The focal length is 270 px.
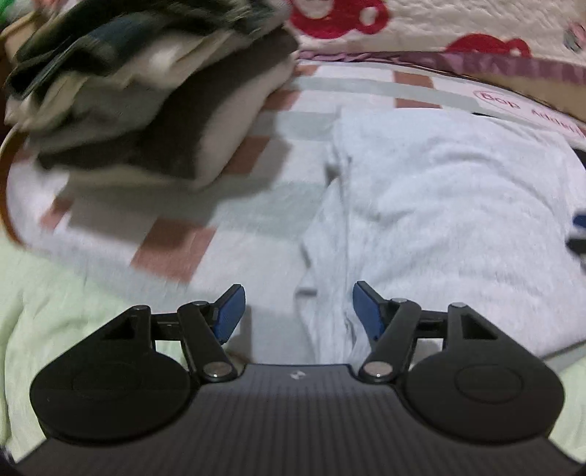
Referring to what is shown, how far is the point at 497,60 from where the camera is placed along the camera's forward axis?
344mm

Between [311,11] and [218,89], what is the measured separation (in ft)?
1.198

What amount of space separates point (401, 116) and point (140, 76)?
0.233 meters

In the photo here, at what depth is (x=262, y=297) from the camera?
18.1 cm

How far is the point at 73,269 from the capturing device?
21.3cm

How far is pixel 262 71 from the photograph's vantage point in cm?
31.4

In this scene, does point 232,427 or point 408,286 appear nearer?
point 232,427

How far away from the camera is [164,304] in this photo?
0.186 meters

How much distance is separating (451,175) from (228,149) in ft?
0.684

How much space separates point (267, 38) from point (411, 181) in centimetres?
28.9

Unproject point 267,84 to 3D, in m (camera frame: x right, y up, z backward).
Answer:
(-0.037, 0.201, -0.336)

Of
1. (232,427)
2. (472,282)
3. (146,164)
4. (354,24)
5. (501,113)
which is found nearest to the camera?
(232,427)

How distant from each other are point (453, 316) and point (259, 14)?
0.219 meters

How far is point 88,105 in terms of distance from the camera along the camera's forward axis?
153mm

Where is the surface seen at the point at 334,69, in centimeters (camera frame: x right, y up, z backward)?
(7.3, 29.1, -43.0)

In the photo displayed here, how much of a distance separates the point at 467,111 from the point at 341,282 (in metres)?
0.338

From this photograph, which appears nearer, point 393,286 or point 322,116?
point 393,286

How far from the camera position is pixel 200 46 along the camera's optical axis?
156 mm

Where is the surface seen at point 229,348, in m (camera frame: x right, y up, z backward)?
(-0.041, -0.075, -0.158)

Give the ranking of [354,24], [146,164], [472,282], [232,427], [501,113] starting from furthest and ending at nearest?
[354,24] → [501,113] → [146,164] → [472,282] → [232,427]

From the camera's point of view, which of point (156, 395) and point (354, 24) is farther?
point (354, 24)

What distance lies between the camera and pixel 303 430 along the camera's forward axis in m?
0.043

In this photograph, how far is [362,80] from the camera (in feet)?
1.269
